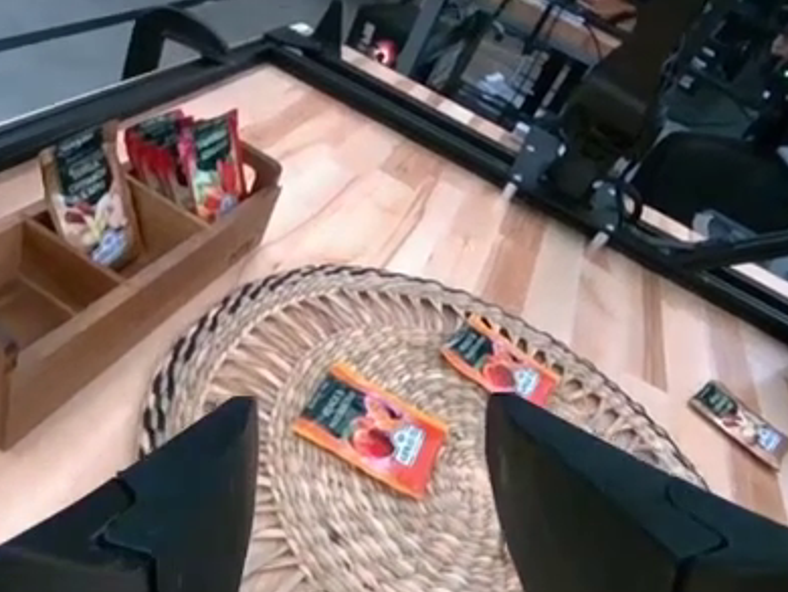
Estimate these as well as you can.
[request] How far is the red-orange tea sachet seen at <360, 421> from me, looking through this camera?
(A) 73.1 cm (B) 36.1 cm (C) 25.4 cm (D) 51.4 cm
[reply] B
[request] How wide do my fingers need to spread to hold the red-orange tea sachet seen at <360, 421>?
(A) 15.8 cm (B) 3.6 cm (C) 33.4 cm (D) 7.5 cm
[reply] D
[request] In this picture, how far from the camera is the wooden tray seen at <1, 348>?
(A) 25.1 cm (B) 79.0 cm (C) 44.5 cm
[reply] A
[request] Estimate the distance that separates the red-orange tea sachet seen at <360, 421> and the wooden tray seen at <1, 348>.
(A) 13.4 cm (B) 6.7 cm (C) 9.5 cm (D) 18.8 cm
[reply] D
